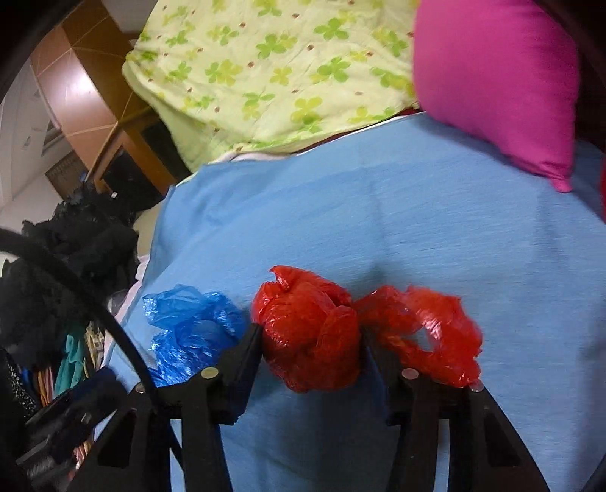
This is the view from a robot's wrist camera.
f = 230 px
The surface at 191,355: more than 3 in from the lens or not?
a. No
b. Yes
b
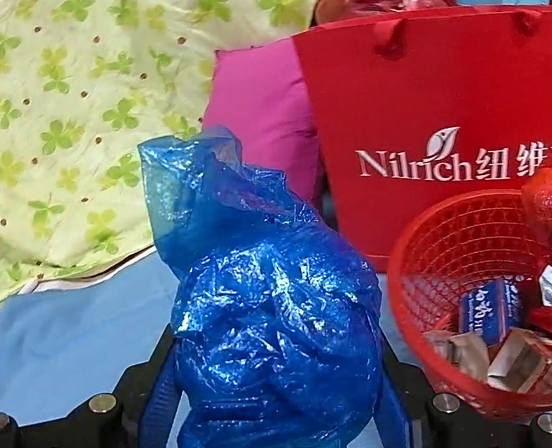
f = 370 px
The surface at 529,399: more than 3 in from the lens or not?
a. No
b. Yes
b
